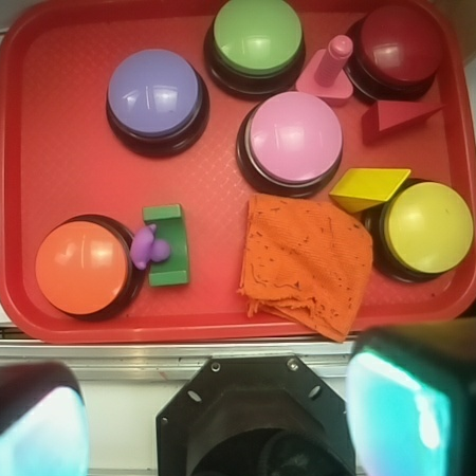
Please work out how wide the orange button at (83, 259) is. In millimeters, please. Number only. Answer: 69
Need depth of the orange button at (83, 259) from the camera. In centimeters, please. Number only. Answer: 25.5
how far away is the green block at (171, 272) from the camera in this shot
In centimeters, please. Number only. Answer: 26.1
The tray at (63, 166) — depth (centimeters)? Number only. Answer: 29.0
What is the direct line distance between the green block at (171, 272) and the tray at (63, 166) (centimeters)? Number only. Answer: 13.3
